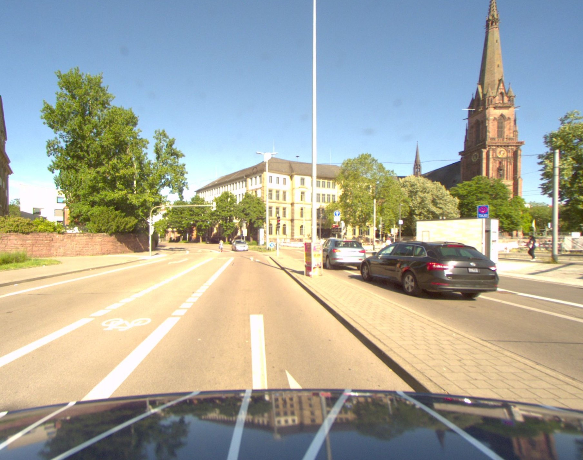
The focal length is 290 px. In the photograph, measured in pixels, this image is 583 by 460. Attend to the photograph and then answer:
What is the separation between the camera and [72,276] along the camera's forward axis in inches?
524

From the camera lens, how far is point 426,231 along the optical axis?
832 inches

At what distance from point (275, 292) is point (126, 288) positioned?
18.0 ft

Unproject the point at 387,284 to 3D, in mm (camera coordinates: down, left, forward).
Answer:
(1766, -2938, 9788)

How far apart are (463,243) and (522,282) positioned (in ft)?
23.9

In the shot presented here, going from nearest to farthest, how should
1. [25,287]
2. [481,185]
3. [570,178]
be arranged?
[25,287] < [570,178] < [481,185]

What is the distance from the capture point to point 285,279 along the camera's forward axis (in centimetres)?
1200

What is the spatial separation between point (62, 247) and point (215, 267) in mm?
17246

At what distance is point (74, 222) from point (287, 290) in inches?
2303

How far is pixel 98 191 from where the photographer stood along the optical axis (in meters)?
29.7

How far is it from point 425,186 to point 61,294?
71439 mm

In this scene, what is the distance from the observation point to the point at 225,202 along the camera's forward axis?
78200 millimetres

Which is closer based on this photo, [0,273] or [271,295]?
[271,295]

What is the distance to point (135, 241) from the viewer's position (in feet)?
109

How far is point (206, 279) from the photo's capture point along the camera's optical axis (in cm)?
1244

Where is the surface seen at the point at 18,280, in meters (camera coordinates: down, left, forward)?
(2.15, 11.70, 10.88)

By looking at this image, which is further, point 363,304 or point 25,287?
point 25,287

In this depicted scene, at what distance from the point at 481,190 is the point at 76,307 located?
9778 cm

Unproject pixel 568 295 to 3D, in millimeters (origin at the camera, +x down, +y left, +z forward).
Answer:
(2037, -8298, 10261)

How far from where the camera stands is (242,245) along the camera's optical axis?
38747 millimetres

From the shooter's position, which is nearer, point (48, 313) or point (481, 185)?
point (48, 313)

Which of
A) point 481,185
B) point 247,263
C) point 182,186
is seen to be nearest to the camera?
point 247,263

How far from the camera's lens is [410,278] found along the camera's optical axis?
27.0 feet
